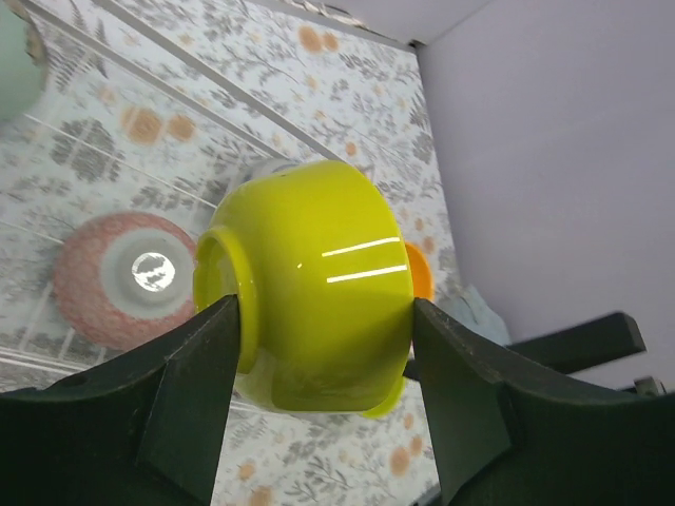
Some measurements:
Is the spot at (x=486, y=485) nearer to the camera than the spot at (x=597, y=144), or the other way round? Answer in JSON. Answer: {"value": "spot at (x=486, y=485)"}
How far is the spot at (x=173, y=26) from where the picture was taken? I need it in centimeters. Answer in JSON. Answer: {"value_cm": 45.3}
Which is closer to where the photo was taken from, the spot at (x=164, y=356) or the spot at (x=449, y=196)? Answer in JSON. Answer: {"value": "spot at (x=164, y=356)"}
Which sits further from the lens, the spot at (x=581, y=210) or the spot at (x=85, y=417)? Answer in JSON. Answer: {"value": "spot at (x=581, y=210)"}
